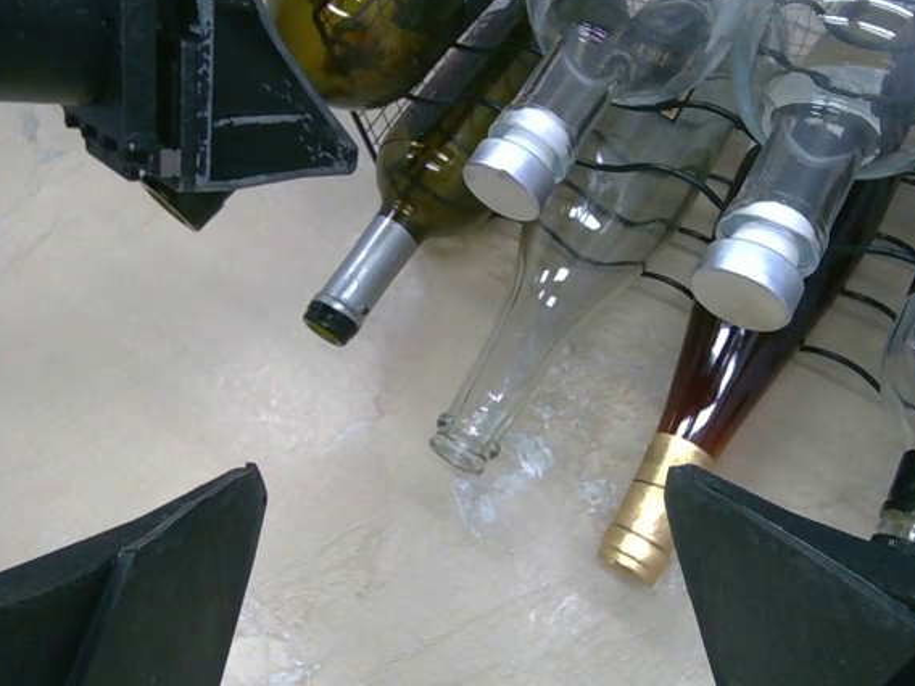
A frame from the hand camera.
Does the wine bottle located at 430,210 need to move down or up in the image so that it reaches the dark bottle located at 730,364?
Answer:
down
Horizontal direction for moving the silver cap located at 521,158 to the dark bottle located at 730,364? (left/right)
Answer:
right
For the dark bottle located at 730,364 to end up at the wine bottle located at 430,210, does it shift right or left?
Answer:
left
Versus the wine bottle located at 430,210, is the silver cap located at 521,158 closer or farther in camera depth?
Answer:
closer
